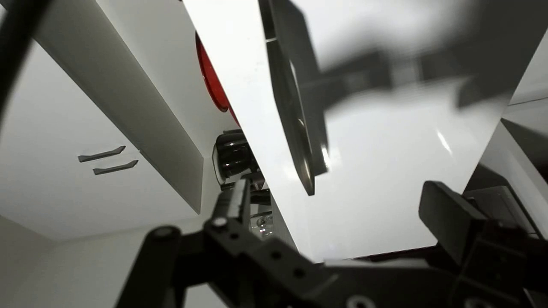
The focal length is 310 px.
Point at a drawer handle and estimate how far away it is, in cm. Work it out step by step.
Location: (97, 170)
Edges: (94, 172), (136, 163)
Size in the image = sqrt((136 - 94)^2 + (172 - 163)^2) = 43 px
True size ≈ 15.6 cm
Depth = focal length * true size / size in the image = 310 * 15.6 / 43 = 112.5 cm
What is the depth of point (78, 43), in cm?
83.2
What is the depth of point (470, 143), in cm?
27.0
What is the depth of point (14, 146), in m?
0.977
